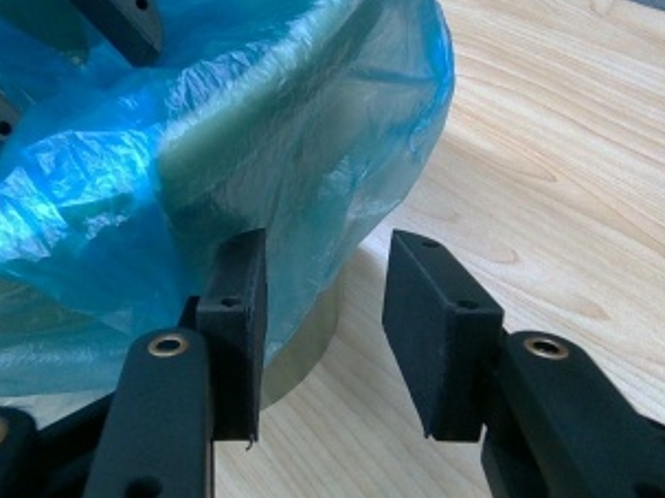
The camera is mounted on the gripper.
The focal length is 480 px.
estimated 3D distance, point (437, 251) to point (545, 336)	28 millimetres
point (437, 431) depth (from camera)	83 millimetres
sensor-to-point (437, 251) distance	99 millimetres
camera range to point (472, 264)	283 millimetres
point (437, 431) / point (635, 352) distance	212 millimetres
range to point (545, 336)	77 millimetres
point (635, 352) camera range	250 millimetres
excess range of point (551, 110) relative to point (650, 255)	65 millimetres
